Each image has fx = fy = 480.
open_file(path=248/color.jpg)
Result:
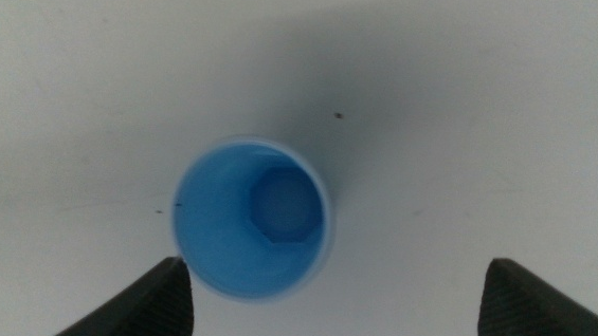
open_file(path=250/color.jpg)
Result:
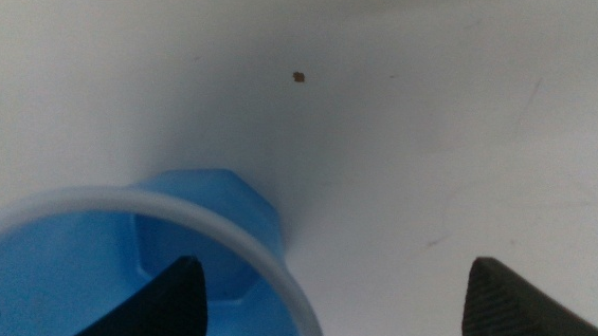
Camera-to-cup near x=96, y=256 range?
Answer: 14.0 cm.
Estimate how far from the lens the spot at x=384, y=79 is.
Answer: 14.5 cm.
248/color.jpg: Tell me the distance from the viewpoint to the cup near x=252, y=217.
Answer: 27.2 cm.
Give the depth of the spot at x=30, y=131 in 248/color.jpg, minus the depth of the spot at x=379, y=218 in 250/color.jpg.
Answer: 14.1 cm.
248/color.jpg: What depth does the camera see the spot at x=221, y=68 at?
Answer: 27.8 cm.
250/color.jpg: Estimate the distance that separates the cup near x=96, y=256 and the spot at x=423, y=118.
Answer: 10.6 cm.
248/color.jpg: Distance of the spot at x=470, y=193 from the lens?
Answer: 25.6 cm.
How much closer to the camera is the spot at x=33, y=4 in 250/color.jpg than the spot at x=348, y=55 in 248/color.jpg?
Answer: 13.0 cm.
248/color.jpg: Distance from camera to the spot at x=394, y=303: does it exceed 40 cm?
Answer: No.
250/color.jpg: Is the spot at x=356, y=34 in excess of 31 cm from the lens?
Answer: No.
